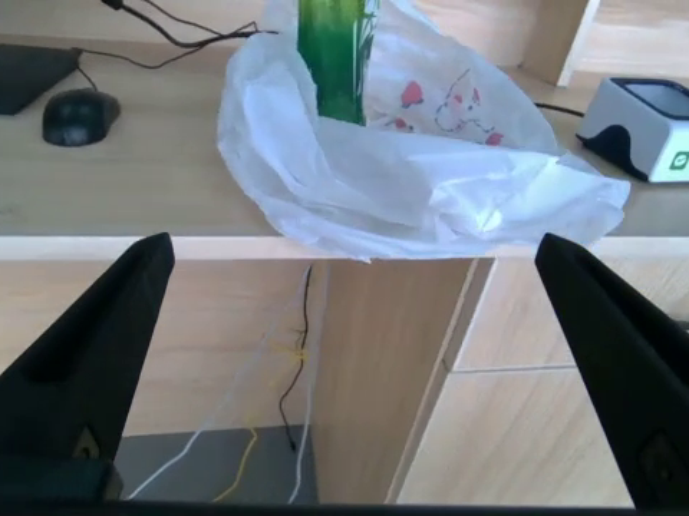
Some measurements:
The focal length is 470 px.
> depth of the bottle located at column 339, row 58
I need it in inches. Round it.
About 14 inches
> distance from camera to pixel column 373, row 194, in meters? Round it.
About 0.26 meters
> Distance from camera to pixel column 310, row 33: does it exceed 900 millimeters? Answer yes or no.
No
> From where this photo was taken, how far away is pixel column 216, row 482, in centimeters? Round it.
About 104 centimeters
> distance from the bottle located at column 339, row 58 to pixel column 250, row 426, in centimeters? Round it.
About 101 centimeters
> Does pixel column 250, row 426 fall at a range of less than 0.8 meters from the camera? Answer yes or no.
No
